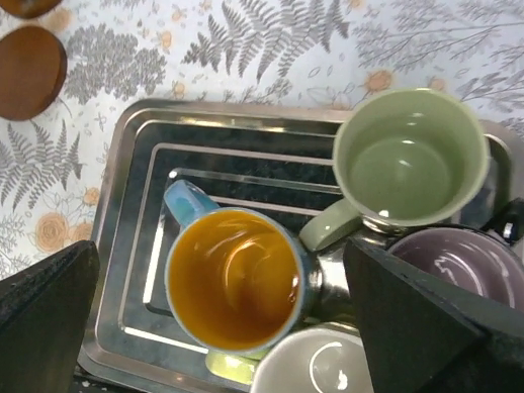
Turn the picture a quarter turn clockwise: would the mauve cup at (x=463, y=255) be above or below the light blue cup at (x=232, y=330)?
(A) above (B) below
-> B
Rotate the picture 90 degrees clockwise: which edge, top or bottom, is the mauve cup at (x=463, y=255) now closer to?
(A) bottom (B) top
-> A
